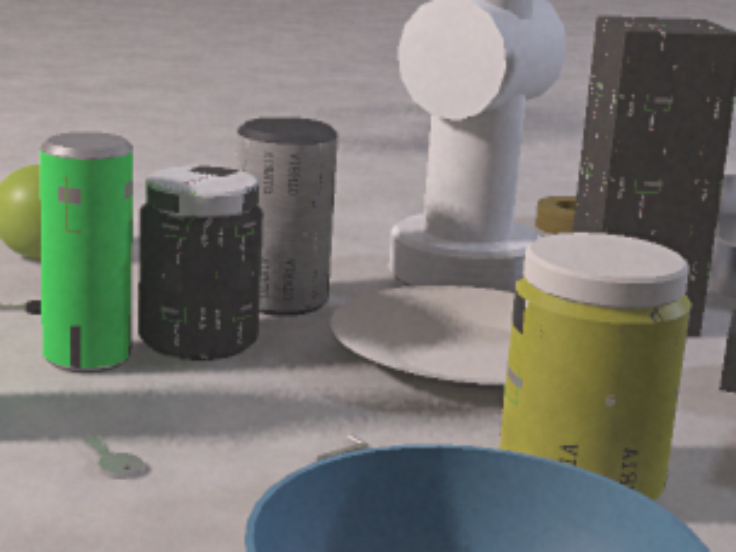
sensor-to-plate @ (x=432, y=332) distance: 87.6 centimetres.
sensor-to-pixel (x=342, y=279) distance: 98.1 centimetres.
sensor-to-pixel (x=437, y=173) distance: 96.3 centimetres.
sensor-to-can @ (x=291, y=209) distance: 87.3 centimetres.
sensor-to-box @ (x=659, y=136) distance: 86.7 centimetres.
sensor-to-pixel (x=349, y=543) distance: 55.1 centimetres.
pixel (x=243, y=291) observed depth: 80.8 centimetres.
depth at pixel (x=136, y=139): 137.7 centimetres.
